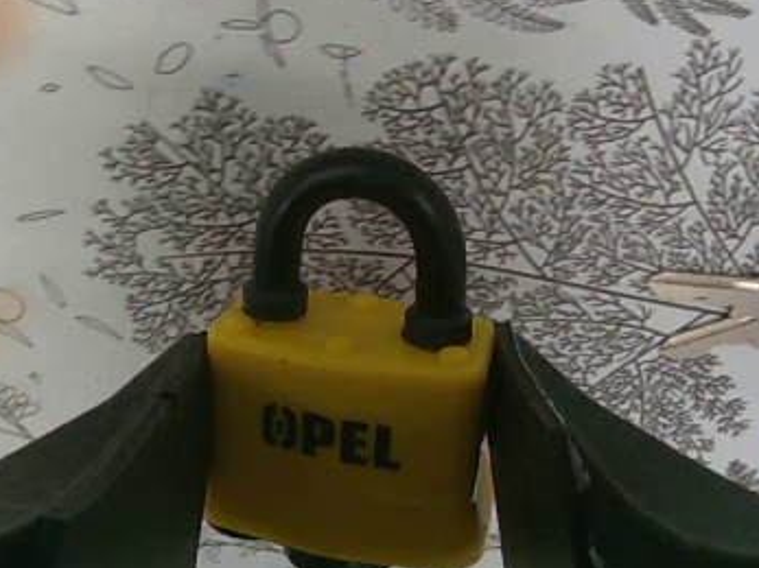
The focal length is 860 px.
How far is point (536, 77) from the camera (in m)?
0.152
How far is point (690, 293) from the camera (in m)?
0.172
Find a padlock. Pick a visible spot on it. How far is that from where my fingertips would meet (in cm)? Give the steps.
Where the fingertips would meet: pixel (353, 351), depth ~ 14.9 cm
Padlock: pixel (348, 394), depth ~ 12.6 cm
Forward = object depth - fingertip depth = 12.6 - 14.9 = -2.3 cm
Right of the fingertips ~ 0.0 cm
Down from the fingertips ~ 0.3 cm
Straight-line distance = sqrt(forward**2 + right**2 + down**2) = sqrt((-2.3)**2 + 0.0**2 + 0.3**2) = 2.3 cm
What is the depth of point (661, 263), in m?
0.169
